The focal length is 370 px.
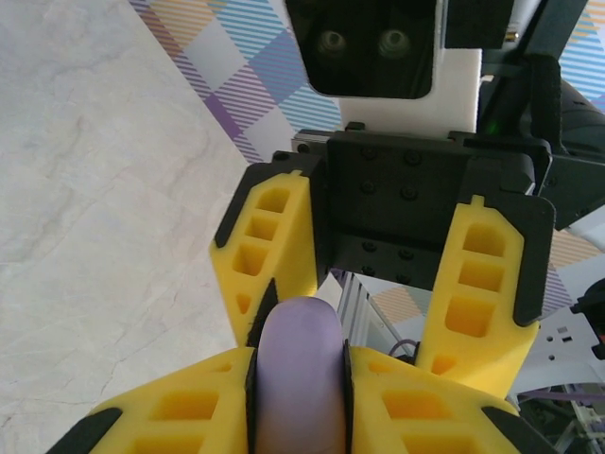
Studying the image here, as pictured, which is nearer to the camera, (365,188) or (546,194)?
(365,188)

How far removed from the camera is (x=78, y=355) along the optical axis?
0.30m

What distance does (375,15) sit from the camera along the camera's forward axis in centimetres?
9.8

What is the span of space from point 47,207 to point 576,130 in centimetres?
40.0

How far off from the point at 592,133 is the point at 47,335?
0.39 m

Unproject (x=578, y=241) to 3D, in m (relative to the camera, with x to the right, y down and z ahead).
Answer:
(0.497, 0.024, 0.650)

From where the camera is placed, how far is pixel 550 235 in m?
0.10

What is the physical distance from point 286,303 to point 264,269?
0.089 ft

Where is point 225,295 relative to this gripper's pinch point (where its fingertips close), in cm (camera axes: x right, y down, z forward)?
(-2.2, -1.5, 1.9)

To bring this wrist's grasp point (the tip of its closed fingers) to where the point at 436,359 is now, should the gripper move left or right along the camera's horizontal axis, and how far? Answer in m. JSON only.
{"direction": "right", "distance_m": 0.033}

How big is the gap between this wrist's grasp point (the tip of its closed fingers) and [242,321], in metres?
0.02

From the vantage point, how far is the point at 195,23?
0.64 metres

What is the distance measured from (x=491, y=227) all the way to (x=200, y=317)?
372 millimetres

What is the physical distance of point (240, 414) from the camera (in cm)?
6.3

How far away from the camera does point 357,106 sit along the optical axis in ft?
0.47

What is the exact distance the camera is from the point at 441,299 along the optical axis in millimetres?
97

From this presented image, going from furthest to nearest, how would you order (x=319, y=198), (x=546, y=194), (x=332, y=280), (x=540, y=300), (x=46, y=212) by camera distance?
1. (x=332, y=280)
2. (x=46, y=212)
3. (x=546, y=194)
4. (x=319, y=198)
5. (x=540, y=300)

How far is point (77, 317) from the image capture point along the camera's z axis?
12.48 inches

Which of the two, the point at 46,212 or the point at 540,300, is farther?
the point at 46,212

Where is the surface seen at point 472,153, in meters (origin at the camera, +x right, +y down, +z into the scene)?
(0.059, -0.025, 0.124)

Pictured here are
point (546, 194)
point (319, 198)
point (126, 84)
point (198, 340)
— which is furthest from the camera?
point (126, 84)

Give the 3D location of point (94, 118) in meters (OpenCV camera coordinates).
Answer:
(-0.233, -0.126, 0.422)

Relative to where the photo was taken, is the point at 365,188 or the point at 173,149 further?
the point at 173,149

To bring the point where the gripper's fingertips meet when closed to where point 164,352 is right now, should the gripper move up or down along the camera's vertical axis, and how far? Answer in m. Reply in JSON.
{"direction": "down", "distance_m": 0.088}

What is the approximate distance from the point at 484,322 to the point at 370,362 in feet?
0.13

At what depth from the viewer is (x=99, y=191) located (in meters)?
0.39

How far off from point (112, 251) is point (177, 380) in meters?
0.34
